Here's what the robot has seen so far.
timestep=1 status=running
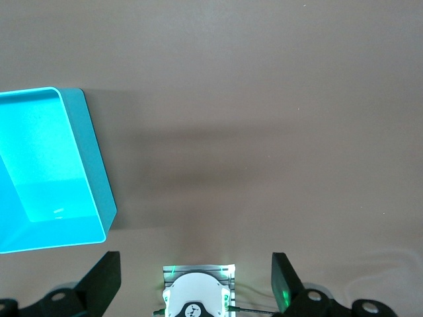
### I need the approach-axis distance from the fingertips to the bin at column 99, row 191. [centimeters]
36.7cm

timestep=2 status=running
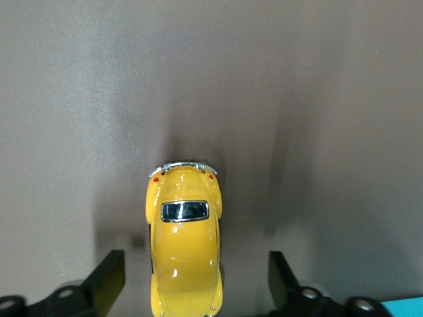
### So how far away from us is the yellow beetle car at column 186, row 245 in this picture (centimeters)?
13.4cm

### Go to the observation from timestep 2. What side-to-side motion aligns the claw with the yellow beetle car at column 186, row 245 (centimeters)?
left 0.4cm

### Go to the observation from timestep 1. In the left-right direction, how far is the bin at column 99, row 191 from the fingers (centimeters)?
left 22.9cm

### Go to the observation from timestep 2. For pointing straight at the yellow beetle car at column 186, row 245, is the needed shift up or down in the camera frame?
up

